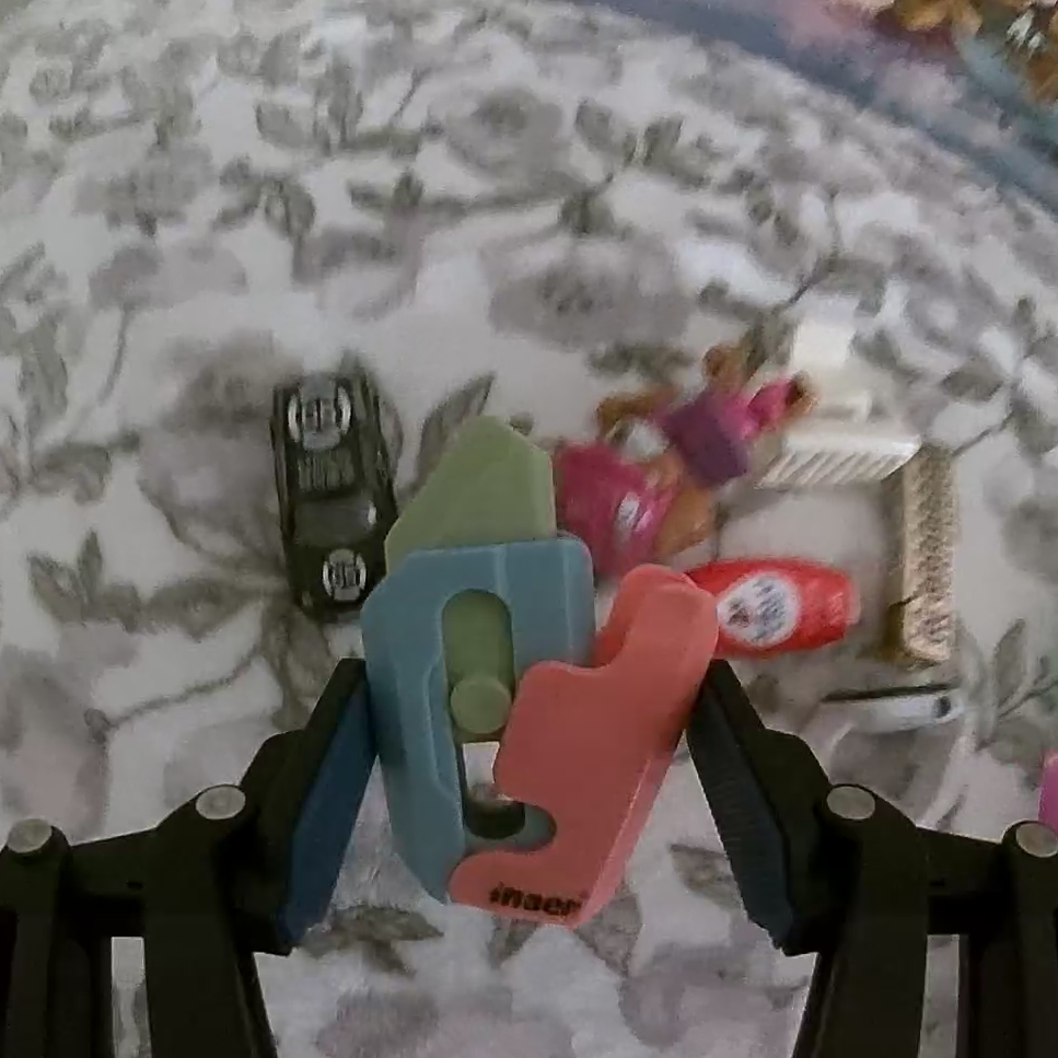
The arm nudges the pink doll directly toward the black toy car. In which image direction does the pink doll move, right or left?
left
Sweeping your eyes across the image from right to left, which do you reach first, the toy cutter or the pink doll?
the pink doll
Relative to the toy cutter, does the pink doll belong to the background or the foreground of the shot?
the background
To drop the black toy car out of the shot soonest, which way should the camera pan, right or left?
right
